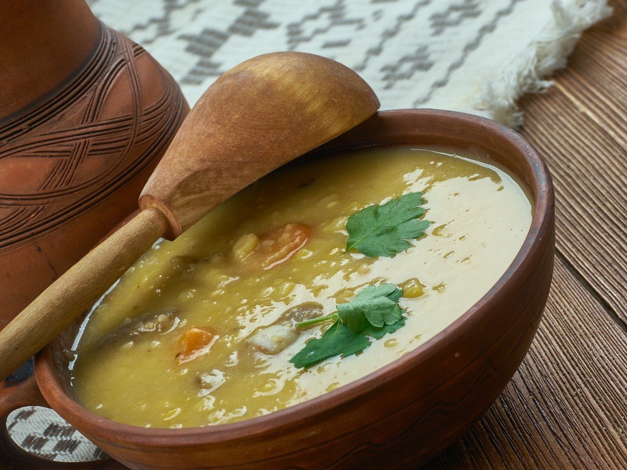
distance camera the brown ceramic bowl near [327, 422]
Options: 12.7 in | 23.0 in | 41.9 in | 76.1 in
12.7 in
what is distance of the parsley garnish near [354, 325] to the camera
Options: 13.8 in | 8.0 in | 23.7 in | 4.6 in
13.8 in
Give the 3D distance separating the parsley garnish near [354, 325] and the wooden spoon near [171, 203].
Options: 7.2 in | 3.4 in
3.4 in
